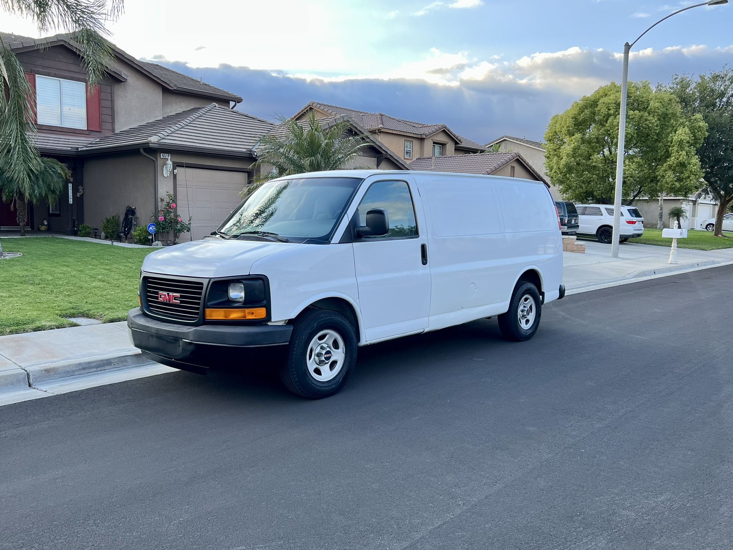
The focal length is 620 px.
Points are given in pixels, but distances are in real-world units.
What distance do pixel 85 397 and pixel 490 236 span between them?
475cm

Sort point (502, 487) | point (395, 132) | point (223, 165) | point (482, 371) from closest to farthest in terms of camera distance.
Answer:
point (502, 487) → point (482, 371) → point (223, 165) → point (395, 132)

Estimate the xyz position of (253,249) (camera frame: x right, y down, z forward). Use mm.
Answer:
(-1006, -230, 5504)

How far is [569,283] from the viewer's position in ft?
47.3

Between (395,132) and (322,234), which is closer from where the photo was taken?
(322,234)

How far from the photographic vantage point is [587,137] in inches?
1217

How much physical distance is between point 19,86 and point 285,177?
28.7 feet

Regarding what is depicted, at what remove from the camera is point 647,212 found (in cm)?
5069

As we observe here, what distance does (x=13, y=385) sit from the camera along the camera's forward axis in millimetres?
5938

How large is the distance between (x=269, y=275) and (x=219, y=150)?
1539cm

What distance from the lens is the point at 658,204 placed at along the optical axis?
5038 centimetres

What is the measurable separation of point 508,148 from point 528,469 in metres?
54.0

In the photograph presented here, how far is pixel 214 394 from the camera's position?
19.1ft

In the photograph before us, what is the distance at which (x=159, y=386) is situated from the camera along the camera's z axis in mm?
6109

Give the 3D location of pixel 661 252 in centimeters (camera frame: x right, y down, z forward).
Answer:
(1193, -90, 2502)

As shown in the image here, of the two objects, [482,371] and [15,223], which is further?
[15,223]

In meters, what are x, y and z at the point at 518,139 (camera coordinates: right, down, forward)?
(13.44, -11.95, 54.53)

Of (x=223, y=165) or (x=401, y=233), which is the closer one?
(x=401, y=233)

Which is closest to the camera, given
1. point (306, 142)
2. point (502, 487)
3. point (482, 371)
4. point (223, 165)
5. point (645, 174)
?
point (502, 487)

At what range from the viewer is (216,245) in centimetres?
586

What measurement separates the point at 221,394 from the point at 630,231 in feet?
84.1

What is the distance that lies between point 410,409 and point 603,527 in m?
2.21

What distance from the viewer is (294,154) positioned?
16641 millimetres
